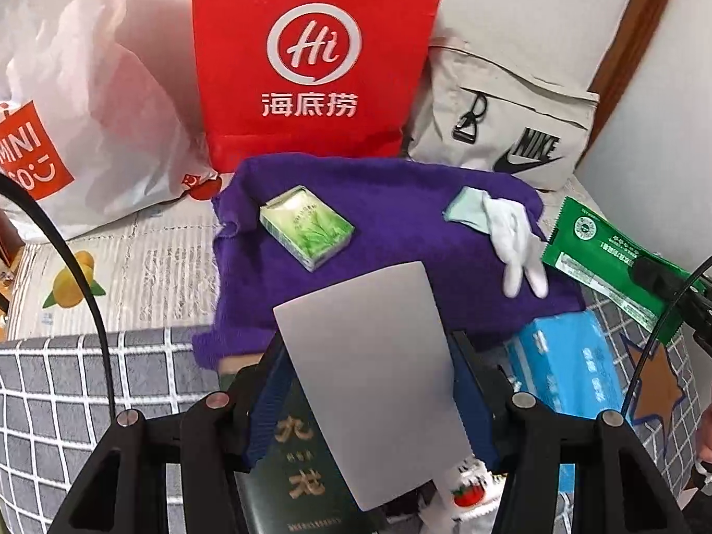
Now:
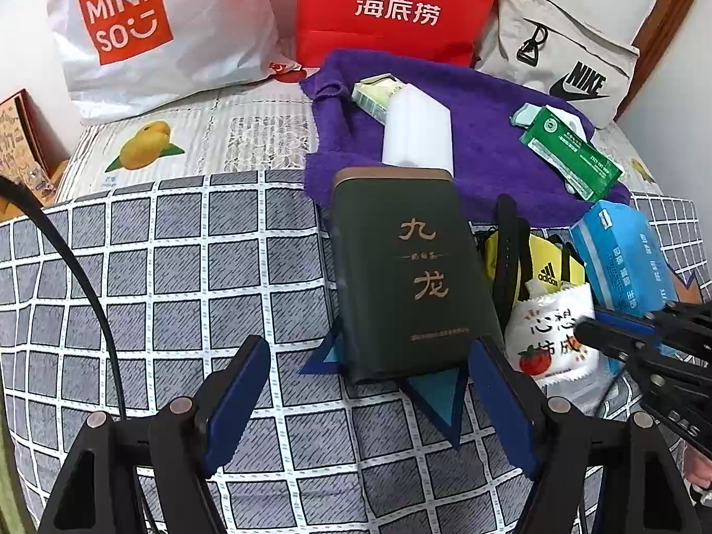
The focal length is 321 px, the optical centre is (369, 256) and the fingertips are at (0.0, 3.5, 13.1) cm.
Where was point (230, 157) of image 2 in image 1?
[145, 302]
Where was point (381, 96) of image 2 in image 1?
[286, 224]
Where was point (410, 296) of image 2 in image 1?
[286, 494]
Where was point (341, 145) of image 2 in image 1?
[235, 304]
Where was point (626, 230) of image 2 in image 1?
[565, 349]
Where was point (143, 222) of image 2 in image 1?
[76, 378]
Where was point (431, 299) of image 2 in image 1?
[307, 496]
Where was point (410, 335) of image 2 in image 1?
[288, 525]
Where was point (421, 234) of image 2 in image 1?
[297, 433]
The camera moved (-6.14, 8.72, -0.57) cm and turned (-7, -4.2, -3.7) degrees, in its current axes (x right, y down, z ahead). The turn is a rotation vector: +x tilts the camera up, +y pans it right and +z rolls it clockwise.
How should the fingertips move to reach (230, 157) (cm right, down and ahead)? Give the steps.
In image 1: (145, 302)
Lens distortion: too large to triangulate
Depth: about 25.7 cm
Right of the camera: about -12.3 cm
Down from the camera: about -8.8 cm
Offset = (right, down, depth) - fingertips = (-12.3, -8.8, 25.7) - (0.0, 3.5, 13.1) = (-12.3, -12.3, 12.6) cm
Between the fingers? no
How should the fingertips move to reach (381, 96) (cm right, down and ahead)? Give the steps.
In image 1: (286, 224)
Lens distortion: too large to triangulate
Depth: about 28.2 cm
Right of the camera: about 1.1 cm
Down from the camera: about -15.4 cm
Offset = (right, down, depth) - fingertips = (1.1, -15.4, 28.2) - (0.0, 3.5, 13.1) = (1.1, -18.9, 15.1) cm
Between the fingers? no
